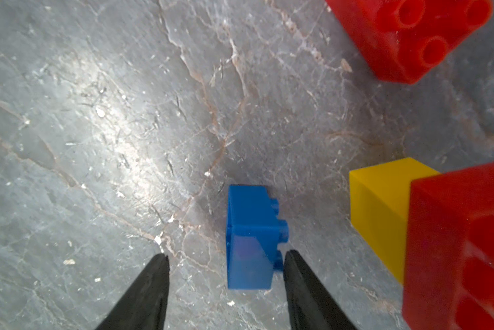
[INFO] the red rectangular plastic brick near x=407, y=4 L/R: Right
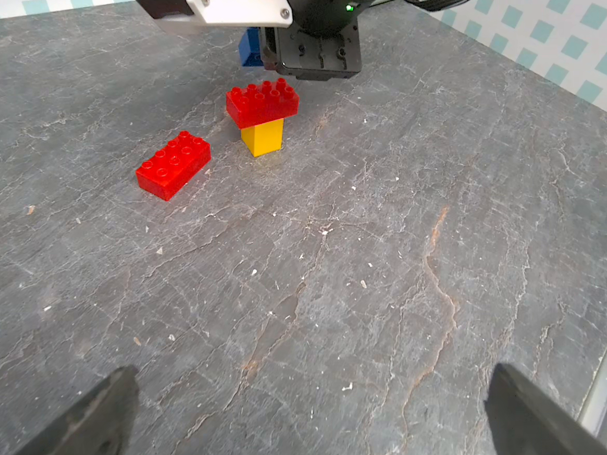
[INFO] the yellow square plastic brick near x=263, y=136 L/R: Left
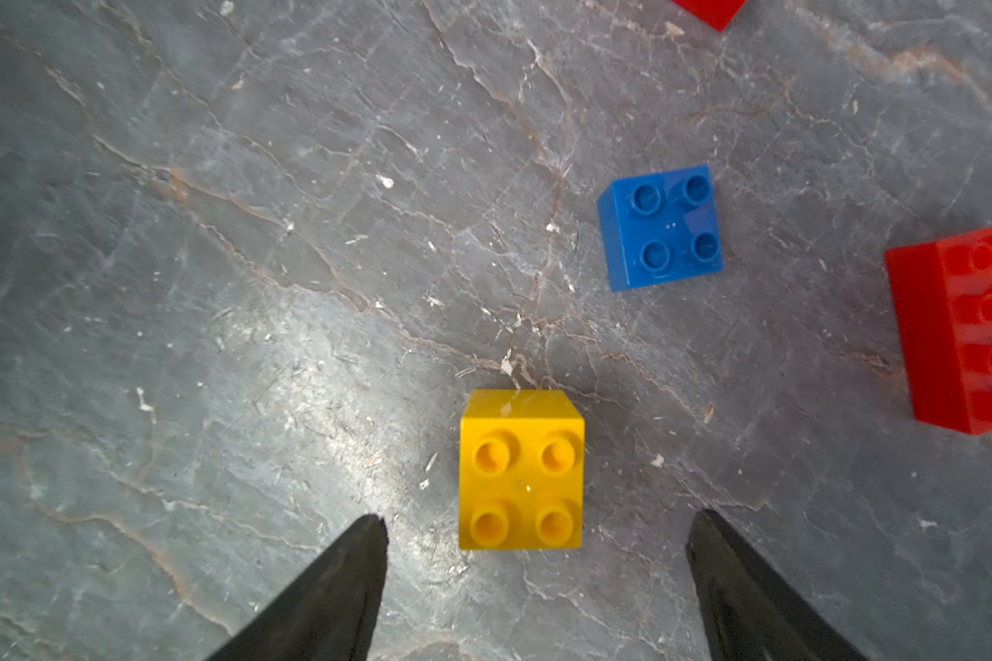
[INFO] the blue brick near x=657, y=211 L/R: Right
